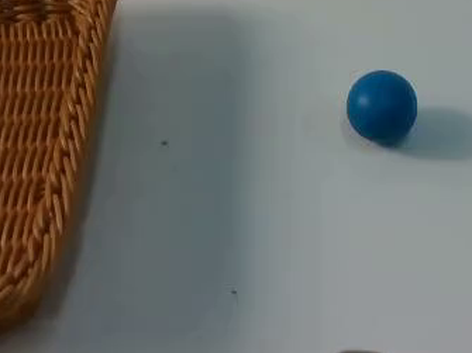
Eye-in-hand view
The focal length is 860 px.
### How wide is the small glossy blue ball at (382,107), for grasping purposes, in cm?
4.3

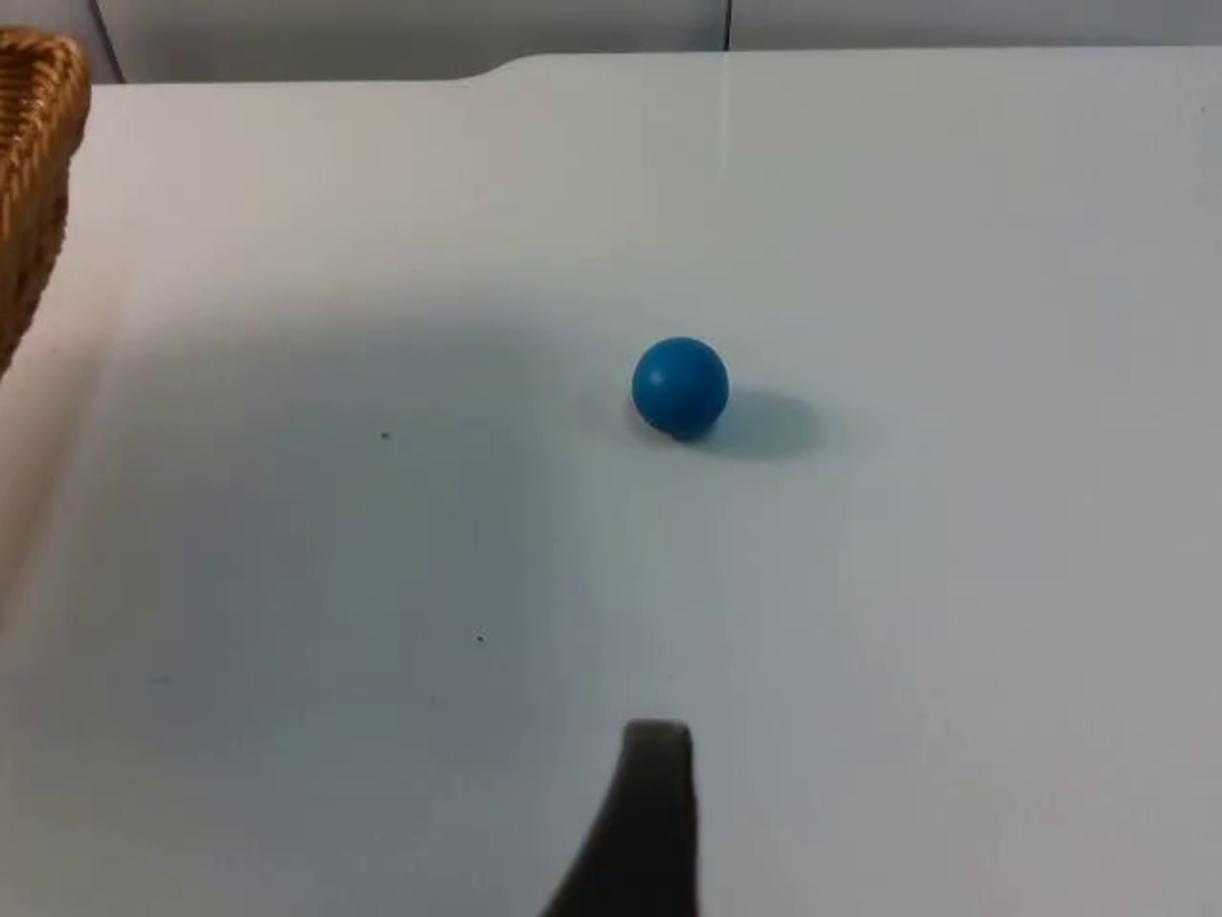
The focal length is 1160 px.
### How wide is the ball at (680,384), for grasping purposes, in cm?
4.3

